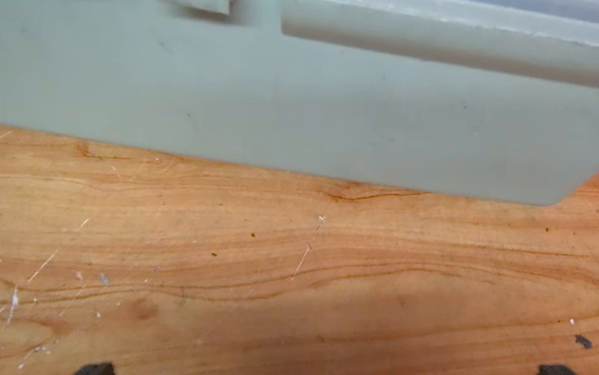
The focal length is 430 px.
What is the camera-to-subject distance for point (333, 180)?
219 millimetres

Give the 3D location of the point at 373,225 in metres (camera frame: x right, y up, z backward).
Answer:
(0.037, -0.016, -0.208)

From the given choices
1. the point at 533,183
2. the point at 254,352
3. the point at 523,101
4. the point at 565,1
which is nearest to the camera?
the point at 565,1

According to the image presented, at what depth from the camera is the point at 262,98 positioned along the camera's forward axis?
0.16 m

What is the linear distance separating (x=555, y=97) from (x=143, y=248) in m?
0.17

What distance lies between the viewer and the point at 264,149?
193mm

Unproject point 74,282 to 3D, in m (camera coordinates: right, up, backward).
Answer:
(-0.088, -0.034, -0.180)

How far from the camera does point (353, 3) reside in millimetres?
118

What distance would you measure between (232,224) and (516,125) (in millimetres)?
128

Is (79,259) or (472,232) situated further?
(472,232)

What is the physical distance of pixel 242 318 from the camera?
0.18 metres

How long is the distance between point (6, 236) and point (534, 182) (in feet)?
0.76

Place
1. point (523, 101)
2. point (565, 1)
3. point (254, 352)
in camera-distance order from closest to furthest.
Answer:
point (565, 1), point (523, 101), point (254, 352)

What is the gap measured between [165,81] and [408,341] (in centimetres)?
13.7

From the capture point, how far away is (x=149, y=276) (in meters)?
0.18

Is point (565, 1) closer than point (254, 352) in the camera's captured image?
Yes

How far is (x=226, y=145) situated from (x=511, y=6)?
0.412 feet

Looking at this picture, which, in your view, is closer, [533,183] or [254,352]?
[254,352]

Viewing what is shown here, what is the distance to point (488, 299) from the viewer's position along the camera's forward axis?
0.634 feet

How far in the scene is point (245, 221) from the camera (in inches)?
7.93

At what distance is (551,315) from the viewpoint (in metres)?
0.19

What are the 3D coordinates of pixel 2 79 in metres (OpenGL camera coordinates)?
(-0.116, 0.040, -0.174)

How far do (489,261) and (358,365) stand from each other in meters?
0.08
